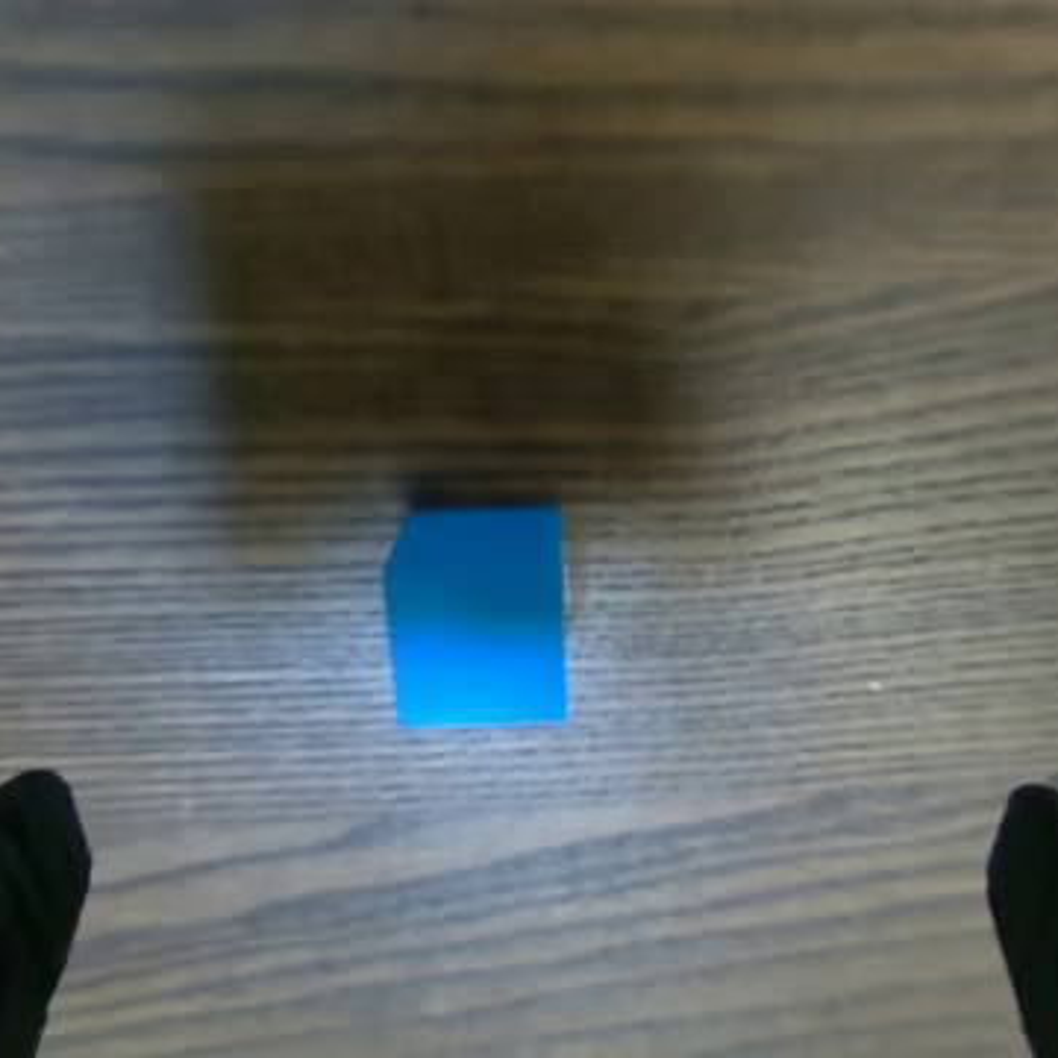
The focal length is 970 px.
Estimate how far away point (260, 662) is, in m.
0.171
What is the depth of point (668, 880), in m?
0.185
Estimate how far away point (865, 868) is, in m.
0.184
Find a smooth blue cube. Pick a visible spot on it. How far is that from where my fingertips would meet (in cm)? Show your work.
Where the fingertips would meet: at (536, 835), depth ≈ 9.9 cm
Smooth blue cube: at (474, 562), depth ≈ 14.0 cm
Ahead = object depth - fingertip depth = 14.0 - 9.9 = 4.1 cm
Right of the fingertips ≈ -0.9 cm
Down from the fingertips ≈ -2.7 cm
Distance = sqrt(ahead^2 + right^2 + down^2) = sqrt(4.1^2 + (-0.9)^2 + (-2.7)^2) = 5.0 cm
